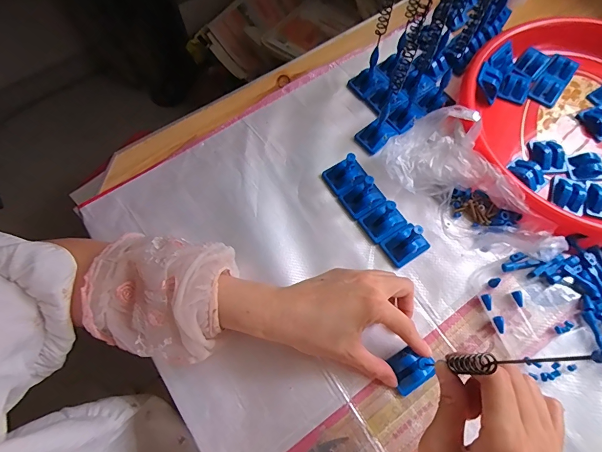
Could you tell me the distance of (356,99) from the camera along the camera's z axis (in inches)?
18.63

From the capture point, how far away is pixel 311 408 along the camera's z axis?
336 mm

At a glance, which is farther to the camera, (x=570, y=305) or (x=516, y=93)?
(x=516, y=93)

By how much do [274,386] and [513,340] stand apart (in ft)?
0.771

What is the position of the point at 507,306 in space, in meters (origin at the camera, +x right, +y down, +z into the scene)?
(0.209, 0.081, 0.373)

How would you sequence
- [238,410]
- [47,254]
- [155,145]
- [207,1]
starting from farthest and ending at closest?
[207,1] → [155,145] → [238,410] → [47,254]

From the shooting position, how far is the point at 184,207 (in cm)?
40.7

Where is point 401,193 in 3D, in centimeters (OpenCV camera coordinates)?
(11.6, -3.7, 42.4)

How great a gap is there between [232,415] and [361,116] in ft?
1.185

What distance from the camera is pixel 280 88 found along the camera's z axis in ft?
1.557

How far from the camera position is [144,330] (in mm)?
304

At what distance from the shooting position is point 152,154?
441mm

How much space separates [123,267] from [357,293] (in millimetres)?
205

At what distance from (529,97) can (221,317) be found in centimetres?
45.6

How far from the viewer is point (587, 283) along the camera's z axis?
14.75 inches

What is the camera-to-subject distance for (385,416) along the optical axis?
0.335 m

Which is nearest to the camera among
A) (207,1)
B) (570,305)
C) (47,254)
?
(47,254)

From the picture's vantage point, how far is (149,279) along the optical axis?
0.993 feet

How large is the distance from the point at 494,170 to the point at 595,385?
0.729 ft

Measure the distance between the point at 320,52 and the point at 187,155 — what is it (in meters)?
0.229

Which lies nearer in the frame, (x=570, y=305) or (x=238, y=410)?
(x=238, y=410)

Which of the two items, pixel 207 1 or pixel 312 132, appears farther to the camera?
pixel 207 1

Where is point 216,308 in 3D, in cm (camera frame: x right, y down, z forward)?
(-7.1, 7.0, 31.1)
